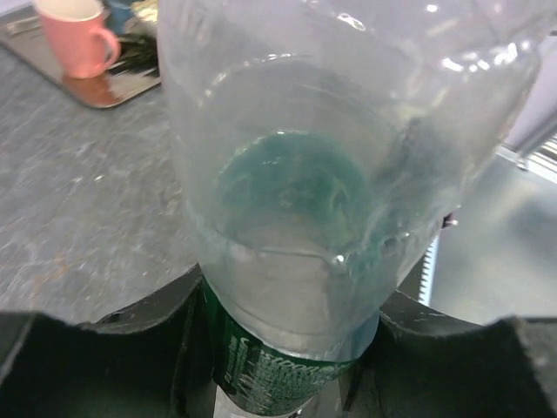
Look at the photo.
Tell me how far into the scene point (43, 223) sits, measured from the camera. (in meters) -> 0.405
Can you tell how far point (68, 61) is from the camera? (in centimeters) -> 51.5
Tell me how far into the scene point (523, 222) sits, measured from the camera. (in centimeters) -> 63.9
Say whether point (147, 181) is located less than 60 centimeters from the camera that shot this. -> Yep
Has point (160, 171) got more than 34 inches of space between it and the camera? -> Nope
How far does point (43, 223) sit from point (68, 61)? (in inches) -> 10.6
